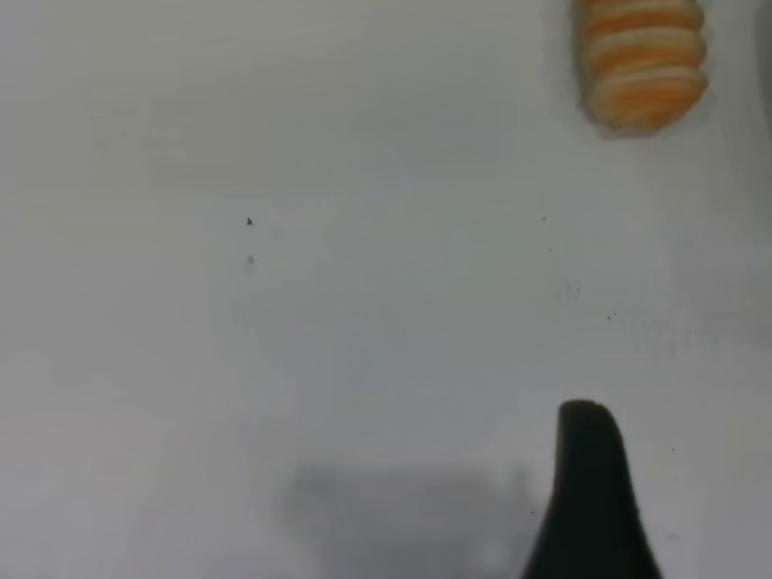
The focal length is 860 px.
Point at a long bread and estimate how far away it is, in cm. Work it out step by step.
Position in the image: (642, 20)
Endpoints: (576, 28), (704, 22)
Size in the image = √((704 - 576)² + (28 - 22)²) = 128 px
Real size ≈ 6.4 cm
Distance = focal length × real size / size in the image = 860 × 6.4 / 128 = 43.0 cm
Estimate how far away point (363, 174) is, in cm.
45.5
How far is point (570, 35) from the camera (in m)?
0.476
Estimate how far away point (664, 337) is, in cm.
43.6
